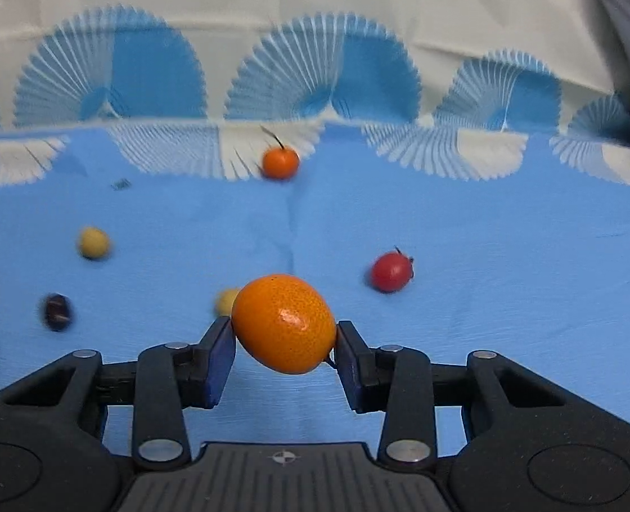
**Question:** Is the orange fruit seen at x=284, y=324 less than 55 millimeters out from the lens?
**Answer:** No

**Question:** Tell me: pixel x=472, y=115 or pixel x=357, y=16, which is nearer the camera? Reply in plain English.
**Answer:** Between pixel x=472, y=115 and pixel x=357, y=16, the lens is nearest to pixel x=357, y=16.

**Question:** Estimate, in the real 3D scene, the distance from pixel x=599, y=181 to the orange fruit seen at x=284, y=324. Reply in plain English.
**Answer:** Measured in 3D, the distance from pixel x=599, y=181 to the orange fruit seen at x=284, y=324 is 591 millimeters.

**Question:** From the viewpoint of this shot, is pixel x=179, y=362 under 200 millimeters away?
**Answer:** Yes

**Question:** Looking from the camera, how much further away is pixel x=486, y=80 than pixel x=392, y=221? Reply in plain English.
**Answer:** The range offset of pixel x=486, y=80 beyond pixel x=392, y=221 is 169 millimeters.

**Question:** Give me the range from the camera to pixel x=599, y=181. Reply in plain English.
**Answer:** In this image, the depth of pixel x=599, y=181 is roughly 513 millimeters.

